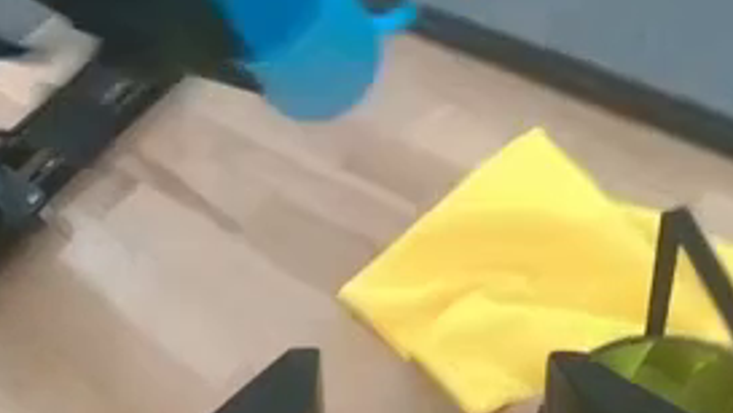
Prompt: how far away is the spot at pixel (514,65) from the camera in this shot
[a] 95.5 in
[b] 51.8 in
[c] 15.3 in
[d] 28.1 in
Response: d

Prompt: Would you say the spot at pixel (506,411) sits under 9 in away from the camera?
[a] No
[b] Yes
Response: a

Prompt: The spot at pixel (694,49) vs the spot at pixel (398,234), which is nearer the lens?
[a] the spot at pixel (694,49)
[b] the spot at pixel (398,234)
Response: b

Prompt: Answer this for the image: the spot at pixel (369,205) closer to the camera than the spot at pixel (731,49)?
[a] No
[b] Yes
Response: b

